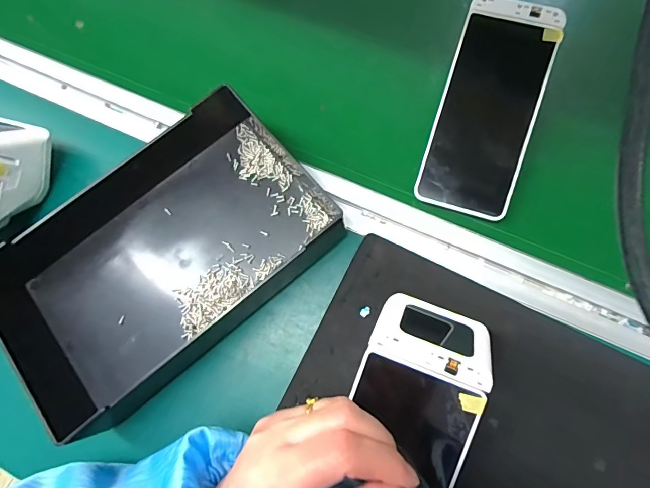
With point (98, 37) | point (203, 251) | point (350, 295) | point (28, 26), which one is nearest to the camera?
point (350, 295)

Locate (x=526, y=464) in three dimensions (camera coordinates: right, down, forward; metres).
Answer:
(0.149, 0.163, 0.283)

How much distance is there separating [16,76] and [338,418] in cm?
46.8

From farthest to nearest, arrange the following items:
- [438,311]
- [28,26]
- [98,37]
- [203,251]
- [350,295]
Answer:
[98,37] → [28,26] → [203,251] → [350,295] → [438,311]

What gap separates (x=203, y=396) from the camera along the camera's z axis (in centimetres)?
33.5

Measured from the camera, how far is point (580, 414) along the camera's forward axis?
0.280m

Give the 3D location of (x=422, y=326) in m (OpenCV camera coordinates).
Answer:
(0.067, 0.056, 0.266)

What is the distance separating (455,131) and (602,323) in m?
0.203

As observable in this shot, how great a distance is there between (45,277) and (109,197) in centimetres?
9.2

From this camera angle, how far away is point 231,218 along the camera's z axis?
0.364 m

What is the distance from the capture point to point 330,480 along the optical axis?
0.576 ft

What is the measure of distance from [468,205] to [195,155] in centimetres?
25.5

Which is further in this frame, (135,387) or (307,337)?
(307,337)

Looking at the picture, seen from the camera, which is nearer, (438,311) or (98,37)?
(438,311)

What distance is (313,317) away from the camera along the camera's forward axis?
338mm

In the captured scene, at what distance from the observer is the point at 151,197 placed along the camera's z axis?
38.1cm

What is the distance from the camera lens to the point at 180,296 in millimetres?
350

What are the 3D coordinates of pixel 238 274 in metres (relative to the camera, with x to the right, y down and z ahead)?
(-0.074, 0.026, 0.349)

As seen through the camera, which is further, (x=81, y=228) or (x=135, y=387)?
(x=81, y=228)

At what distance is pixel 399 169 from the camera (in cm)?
38.0

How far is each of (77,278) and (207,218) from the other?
12.7 centimetres

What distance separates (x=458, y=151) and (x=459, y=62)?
76 mm

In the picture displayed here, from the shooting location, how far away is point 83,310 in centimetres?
36.7
